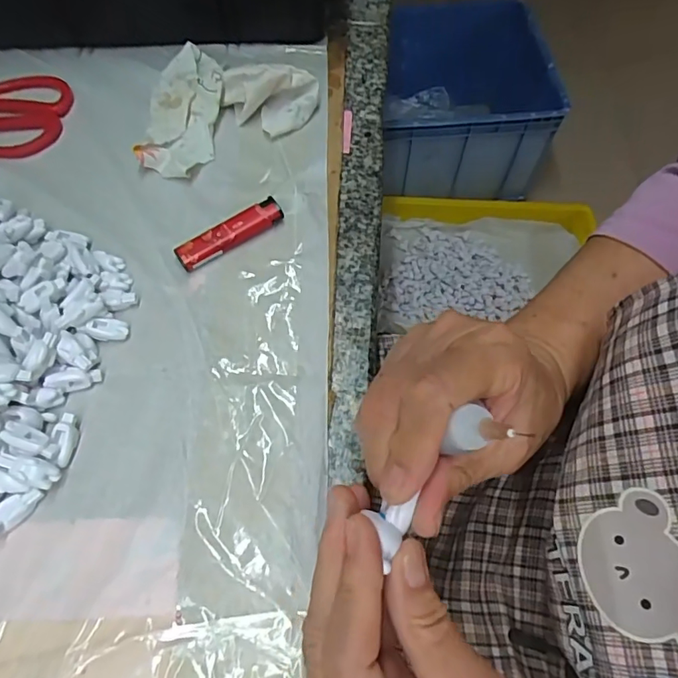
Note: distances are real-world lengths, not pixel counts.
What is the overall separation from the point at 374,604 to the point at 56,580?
0.580 feet

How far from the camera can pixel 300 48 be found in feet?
1.46

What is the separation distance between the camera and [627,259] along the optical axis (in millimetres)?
287

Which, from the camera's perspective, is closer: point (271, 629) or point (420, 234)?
point (271, 629)

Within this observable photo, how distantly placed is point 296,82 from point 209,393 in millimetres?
252

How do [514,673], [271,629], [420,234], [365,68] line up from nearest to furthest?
[271,629], [514,673], [365,68], [420,234]

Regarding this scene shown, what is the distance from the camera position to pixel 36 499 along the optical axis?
26.1 centimetres

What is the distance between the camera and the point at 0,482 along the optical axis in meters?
0.26

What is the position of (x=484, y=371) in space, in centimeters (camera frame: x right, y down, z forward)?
(5.3, 1.2, 18.3)

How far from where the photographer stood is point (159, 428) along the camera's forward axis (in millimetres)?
282

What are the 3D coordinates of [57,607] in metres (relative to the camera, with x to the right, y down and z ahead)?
(-0.135, 0.129, 0.240)

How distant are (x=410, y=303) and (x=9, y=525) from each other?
0.98 metres

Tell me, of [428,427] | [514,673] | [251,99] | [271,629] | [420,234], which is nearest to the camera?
[428,427]

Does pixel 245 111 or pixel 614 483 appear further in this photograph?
pixel 245 111

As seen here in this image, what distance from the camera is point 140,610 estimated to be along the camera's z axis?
0.782ft

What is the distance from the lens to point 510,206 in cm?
121.7

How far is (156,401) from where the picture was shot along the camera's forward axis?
0.951 ft

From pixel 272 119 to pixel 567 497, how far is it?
0.33 metres

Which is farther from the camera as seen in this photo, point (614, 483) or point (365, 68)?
point (365, 68)

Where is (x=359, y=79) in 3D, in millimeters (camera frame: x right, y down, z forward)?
(18, -225, 434)

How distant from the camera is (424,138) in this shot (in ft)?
3.60

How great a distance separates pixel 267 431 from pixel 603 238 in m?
0.23

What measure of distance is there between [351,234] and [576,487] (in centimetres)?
22.0
